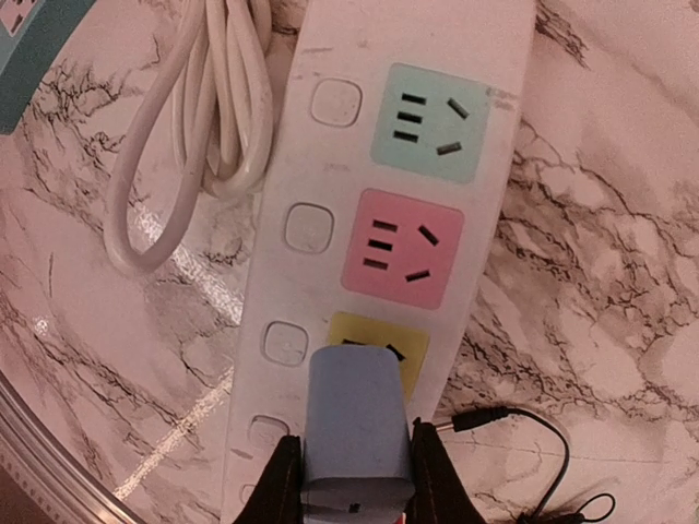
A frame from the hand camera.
### Estimate the vertical offset, in the gripper's own frame, from the end-effector axis to the mint green socket at (x=433, y=117). (Unit: cm) Answer in a sentence.
The up/down move of the end effector in its own frame that lines it up with the mint green socket at (x=433, y=117) is 7.9 cm up.

### Estimate the vertical offset, in the gripper's own frame, from the end-effector axis to the white power strip at (x=389, y=166). (Unit: cm) Answer in a sentence.
The up/down move of the end effector in its own frame that lines it up with the white power strip at (x=389, y=166) is 6.3 cm up.

### How far does the camera sit from the white power strip at (x=389, y=166), in cm? Answer in a sentence.
From the lens, the white power strip at (x=389, y=166) is about 11.5 cm away.

### How far must the end effector move forward until its tips are level with the mint green socket at (x=433, y=117), in cm? Answer in a sentence.
In the pointing direction, the distance still to close between the jaws and the mint green socket at (x=433, y=117) is 5.7 cm.

### In this wrist-cam shot, is the white power strip at (x=389, y=166) right of the fingers? Answer yes or no.
yes

### Find the left/right offset of the mint green socket at (x=433, y=117) relative to the tips of the gripper. (Unit: cm) Answer in a sentence.
The lateral shift required before the jaws line up with the mint green socket at (x=433, y=117) is 2.8 cm right.

